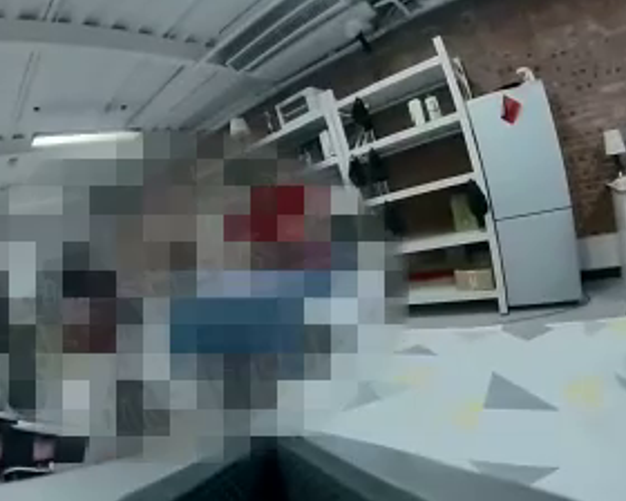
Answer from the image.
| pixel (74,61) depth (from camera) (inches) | 89.8 |
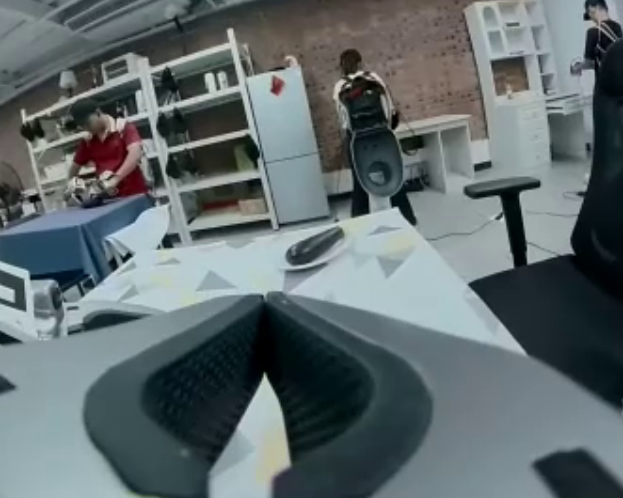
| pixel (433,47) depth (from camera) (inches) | 102.9 |
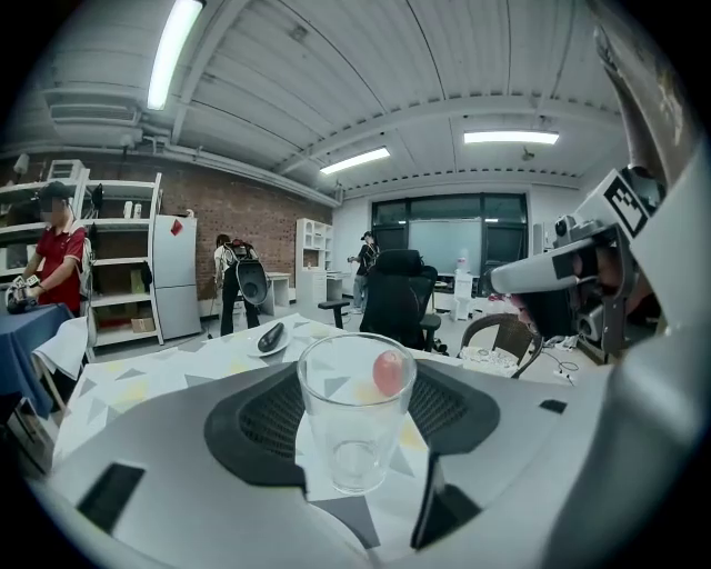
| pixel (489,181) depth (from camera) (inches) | 99.3 |
